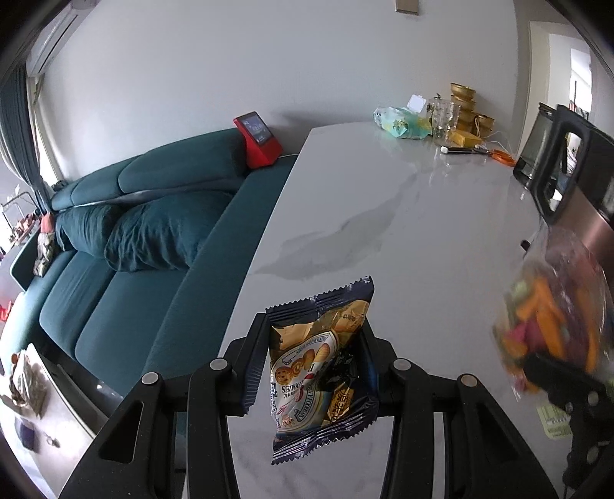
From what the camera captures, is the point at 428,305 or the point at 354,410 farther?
the point at 428,305

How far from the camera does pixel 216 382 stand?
6.7 centimetres

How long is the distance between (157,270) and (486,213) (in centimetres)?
106.2

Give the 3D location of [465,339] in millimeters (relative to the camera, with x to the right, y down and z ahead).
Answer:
(162, 85, 192)

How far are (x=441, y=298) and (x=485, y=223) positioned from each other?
19.3 cm

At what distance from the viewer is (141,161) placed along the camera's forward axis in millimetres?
851

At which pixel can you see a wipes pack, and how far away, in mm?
(403, 121), 519 mm

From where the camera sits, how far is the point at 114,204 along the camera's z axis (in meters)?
0.91

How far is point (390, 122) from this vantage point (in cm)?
56.1

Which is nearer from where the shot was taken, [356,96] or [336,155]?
[336,155]

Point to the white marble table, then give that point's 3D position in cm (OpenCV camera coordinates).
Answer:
[403, 215], at (14.4, -6.2, 33.1)

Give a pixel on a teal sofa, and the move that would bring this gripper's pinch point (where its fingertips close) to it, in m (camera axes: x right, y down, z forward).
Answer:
[134,215], offset (-0.757, -0.215, 0.694)

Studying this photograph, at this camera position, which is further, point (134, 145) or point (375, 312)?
point (134, 145)

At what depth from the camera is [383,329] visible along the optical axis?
0.707ft

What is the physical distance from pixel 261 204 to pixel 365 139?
1.087ft

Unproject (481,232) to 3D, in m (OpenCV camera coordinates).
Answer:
(0.270, -0.037, 0.292)

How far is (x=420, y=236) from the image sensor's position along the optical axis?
0.976ft

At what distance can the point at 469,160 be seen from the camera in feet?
1.57

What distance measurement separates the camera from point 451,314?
0.701 feet

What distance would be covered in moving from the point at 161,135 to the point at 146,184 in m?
0.29

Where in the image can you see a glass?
(443, 115)
